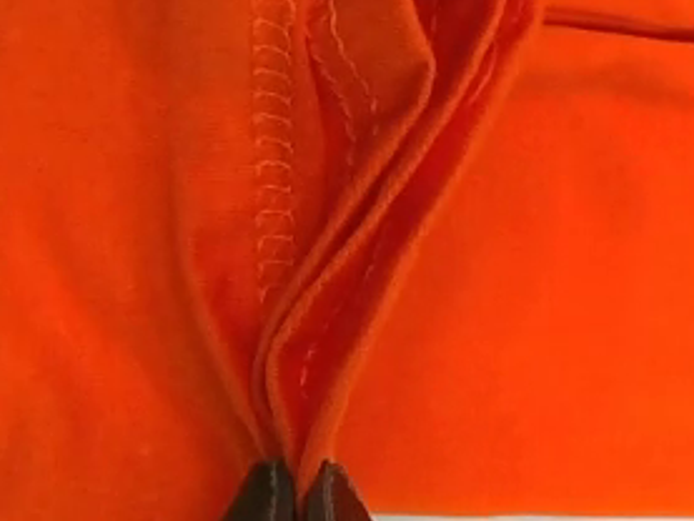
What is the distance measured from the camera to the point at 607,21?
215mm

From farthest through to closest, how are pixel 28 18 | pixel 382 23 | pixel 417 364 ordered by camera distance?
1. pixel 417 364
2. pixel 28 18
3. pixel 382 23

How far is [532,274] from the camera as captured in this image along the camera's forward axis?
21.6 cm

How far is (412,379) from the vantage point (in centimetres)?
21.0

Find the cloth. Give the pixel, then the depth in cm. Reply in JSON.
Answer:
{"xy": [326, 294], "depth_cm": 15.7}

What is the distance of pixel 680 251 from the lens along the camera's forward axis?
0.23 metres

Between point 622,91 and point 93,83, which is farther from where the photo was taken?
point 622,91

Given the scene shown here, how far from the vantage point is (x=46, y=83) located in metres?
0.18

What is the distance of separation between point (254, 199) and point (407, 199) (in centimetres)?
2.5

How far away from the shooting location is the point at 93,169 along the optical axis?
0.18 meters

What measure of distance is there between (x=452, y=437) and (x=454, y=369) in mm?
15

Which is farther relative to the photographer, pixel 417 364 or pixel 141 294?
pixel 417 364

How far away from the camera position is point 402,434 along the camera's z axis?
8.34 inches

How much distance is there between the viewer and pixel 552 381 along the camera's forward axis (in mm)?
219

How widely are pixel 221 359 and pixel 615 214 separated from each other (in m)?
0.10

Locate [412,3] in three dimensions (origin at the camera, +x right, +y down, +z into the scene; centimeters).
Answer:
(1.0, -4.1, 16.6)

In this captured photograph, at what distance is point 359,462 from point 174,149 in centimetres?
8.2

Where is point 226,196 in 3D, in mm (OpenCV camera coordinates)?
(-20, -10, 162)
